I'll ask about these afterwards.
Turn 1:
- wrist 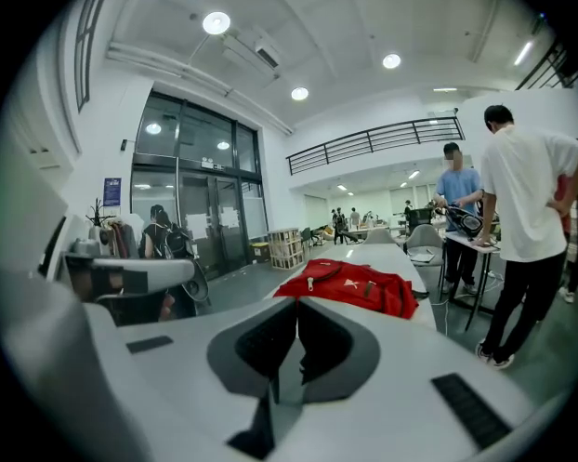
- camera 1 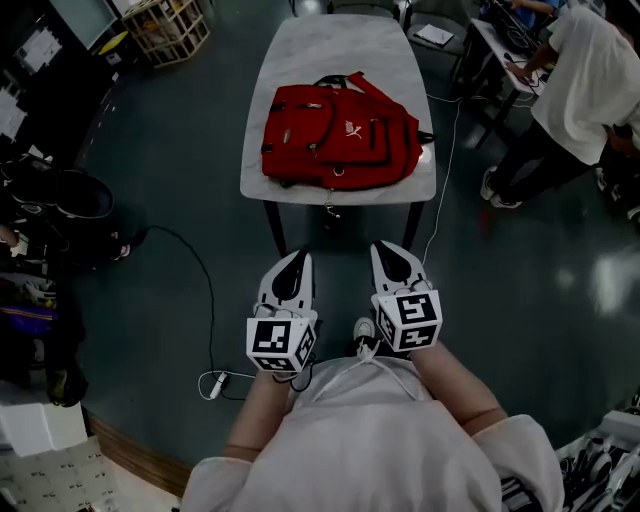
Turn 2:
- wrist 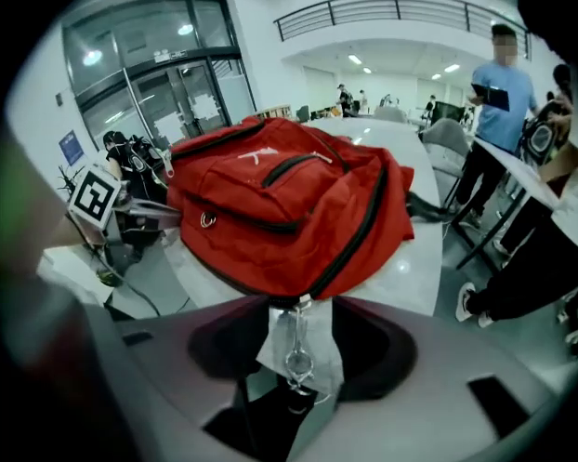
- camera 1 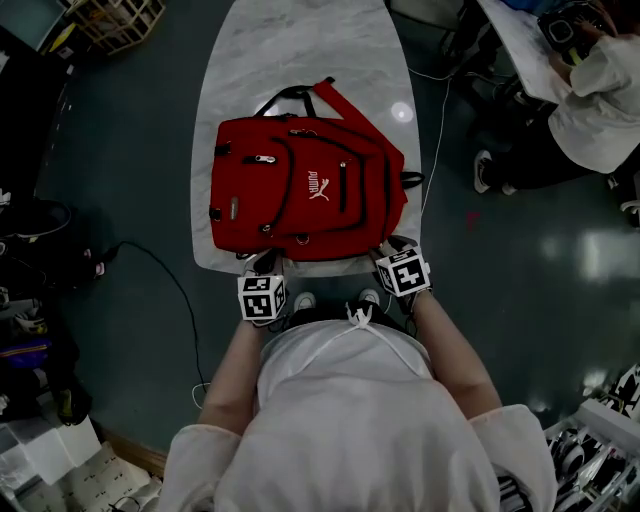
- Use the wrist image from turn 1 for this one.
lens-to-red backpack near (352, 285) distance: 44cm
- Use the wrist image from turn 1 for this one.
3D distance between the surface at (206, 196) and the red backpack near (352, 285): 351cm
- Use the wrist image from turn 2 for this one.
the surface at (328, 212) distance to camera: 15cm
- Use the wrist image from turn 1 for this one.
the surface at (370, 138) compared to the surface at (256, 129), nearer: The surface at (370, 138)
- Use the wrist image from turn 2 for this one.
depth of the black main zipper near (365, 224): 14cm
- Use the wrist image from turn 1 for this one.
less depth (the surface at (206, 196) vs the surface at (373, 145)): The surface at (206, 196)
